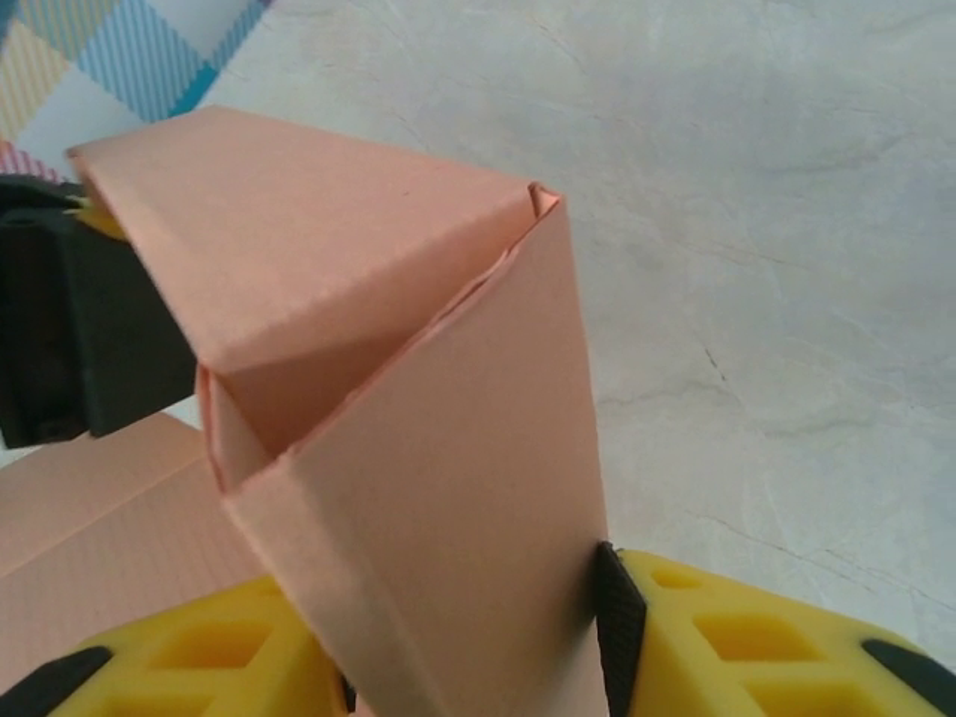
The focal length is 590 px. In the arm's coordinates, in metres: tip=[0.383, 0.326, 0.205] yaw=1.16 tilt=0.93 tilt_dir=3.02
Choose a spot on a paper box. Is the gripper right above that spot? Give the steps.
Paper box: at (369, 298)
Going straight down, the gripper lands at: (480, 581)
Gap right in the picture ≈ 0.007 m (as if seen from straight overhead; perspective puts the point's pixel left of the landing spot)
Gap up in the picture ≈ 0.025 m
Picture right, in the arm's axes = (cos(yaw), sin(yaw)) = (cos(1.16), sin(1.16)) = (0.399, 0.917)
Picture up, in the arm's axes = (-sin(yaw), cos(yaw)) = (-0.917, 0.399)
Move = gap right × picture right + gap up × picture up = 0.007 × (0.399, 0.917) + 0.025 × (-0.917, 0.399) = (-0.020, 0.016) m
Target = tip + move = (0.383, 0.326) + (-0.020, 0.016) = (0.363, 0.342) m
Distance to move = √((-0.020)² + 0.016²) = 0.026 m
Lined up (within 0.02 m)? 0.026 ≥ 0.02, so no
